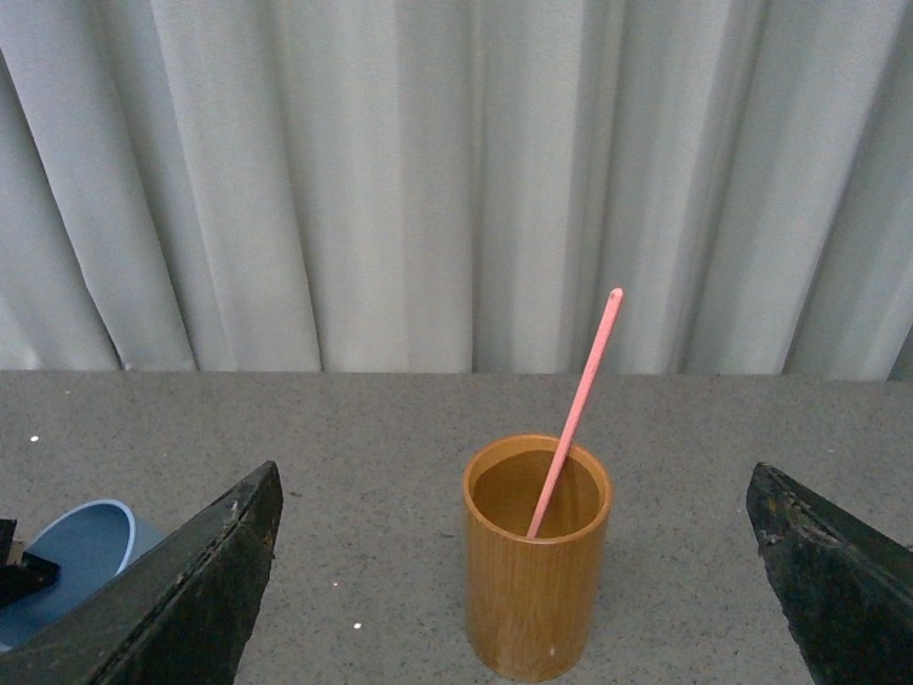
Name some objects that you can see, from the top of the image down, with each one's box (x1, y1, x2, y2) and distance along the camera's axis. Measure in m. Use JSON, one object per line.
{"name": "gray curtain", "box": [0, 0, 913, 380], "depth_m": 0.534}
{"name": "pink straw", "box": [526, 288, 623, 538], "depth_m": 0.300}
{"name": "orange cup", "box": [462, 435, 613, 682], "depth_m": 0.300}

